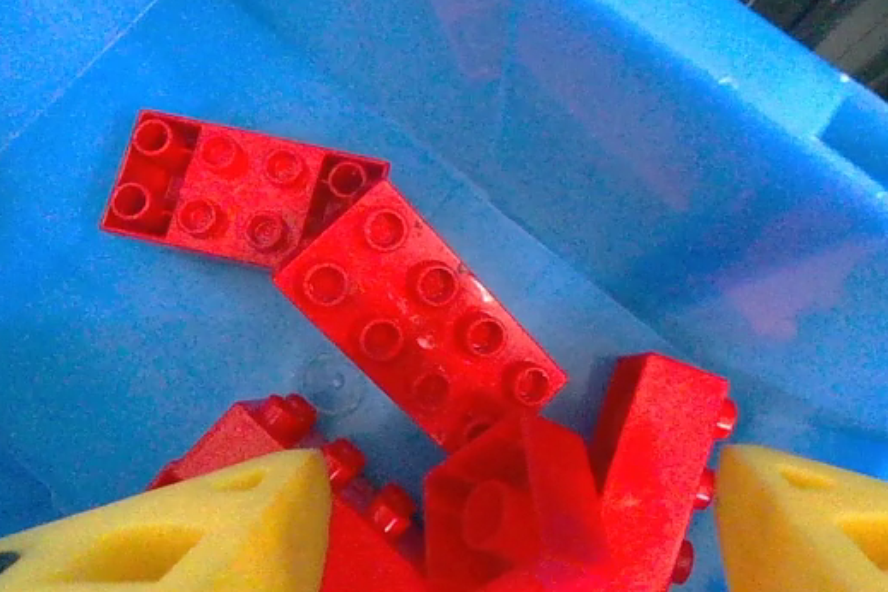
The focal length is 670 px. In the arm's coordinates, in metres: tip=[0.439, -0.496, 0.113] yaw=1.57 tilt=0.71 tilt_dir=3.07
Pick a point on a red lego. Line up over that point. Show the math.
Red lego: pixel (514, 532)
Going straight down, the gripper lands at: (508, 467)
Offset right in the picture ≈ 0.001 m
Offset up in the picture ≈ -0.010 m
Picture right, in the arm's axes = (cos(yaw), sin(yaw)) = (cos(1.57), sin(1.57)) = (0.001, 1.000)
Picture up, in the arm's axes = (-sin(yaw), cos(yaw)) = (-1.000, 0.001)
Move = offset right × picture right + offset up × picture up = 0.001 × (0.001, 1.000) + (-0.010) × (-1.000, 0.001) = (0.010, 0.001) m
New position = tip + move = (0.439, -0.496) + (0.010, 0.001) = (0.449, -0.495) m
Distance to move = √(0.010² + 0.001²) = 0.010 m
Lined up before the move (within 0.02 m)? 0.010 < 0.02, so yes
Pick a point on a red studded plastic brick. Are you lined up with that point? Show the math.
Red studded plastic brick: pixel (377, 283)
Going straight down, the gripper lands at: (508, 467)
Offset right in the picture ≈ -0.027 m
Offset up in the picture ≈ 0.037 m
Picture right, in the arm's axes = (cos(yaw), sin(yaw)) = (cos(1.57), sin(1.57)) = (0.001, 1.000)
Picture up, in the arm's axes = (-sin(yaw), cos(yaw)) = (-1.000, 0.001)
Move = offset right × picture right + offset up × picture up = -0.027 × (0.001, 1.000) + 0.037 × (-1.000, 0.001) = (-0.037, -0.027) m
New position = tip + move = (0.439, -0.496) + (-0.037, -0.027) = (0.402, -0.523) m
Distance to move = √((-0.037)² + (-0.027)²) = 0.046 m
Lined up (within 0.02 m)? 0.046 ≥ 0.02, so no
